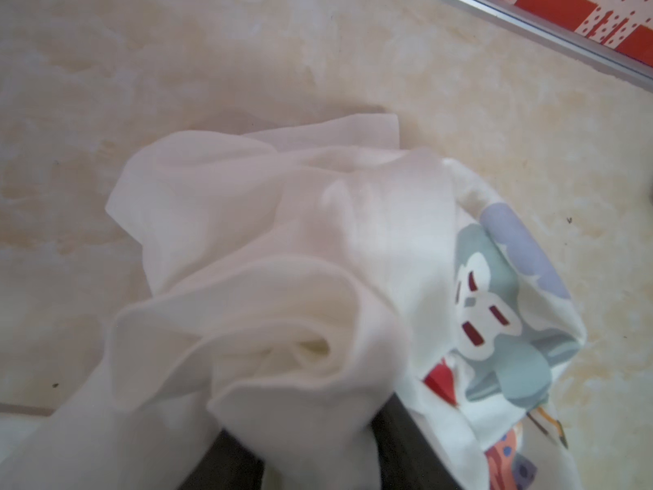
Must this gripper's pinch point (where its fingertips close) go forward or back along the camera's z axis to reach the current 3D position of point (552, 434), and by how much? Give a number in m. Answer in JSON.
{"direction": "forward", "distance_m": 0.022}

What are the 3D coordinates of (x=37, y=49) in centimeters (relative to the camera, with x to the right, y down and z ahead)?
(-15.2, -9.6, 14.0)

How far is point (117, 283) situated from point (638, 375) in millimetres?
332

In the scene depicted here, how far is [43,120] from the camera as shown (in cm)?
13.6

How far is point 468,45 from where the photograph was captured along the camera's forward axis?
207mm

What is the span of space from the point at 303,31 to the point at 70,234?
172 mm

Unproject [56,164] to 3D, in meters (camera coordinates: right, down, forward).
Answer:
(-0.136, -0.038, 0.135)

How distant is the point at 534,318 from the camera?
102mm

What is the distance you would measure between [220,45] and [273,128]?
0.186 feet

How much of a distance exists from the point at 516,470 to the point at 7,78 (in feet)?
0.956

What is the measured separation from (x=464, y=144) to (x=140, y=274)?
0.212 meters

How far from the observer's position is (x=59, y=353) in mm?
125

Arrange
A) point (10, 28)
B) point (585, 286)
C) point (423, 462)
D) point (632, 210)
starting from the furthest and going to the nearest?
point (632, 210)
point (585, 286)
point (10, 28)
point (423, 462)

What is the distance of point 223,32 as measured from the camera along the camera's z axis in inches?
6.47

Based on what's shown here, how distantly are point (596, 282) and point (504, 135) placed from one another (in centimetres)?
11.7

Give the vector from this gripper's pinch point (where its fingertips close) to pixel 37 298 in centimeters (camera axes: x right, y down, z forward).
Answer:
(-13.2, -2.7, 3.1)

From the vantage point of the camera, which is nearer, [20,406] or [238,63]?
[20,406]

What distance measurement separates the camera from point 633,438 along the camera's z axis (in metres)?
0.189

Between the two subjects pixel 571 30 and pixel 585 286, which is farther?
pixel 571 30

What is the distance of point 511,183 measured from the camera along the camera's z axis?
0.646 feet

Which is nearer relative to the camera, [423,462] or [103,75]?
[423,462]

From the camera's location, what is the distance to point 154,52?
0.503ft

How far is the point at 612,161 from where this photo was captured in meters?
0.222

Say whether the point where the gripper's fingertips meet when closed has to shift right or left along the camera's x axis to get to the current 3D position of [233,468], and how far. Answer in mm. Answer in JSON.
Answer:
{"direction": "left", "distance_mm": 17}

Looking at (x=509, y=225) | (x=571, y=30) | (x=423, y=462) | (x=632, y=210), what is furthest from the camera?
(x=571, y=30)

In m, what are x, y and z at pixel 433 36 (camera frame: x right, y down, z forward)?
(0.077, -0.141, 0.200)

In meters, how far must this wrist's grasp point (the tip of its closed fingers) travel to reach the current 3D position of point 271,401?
0.041
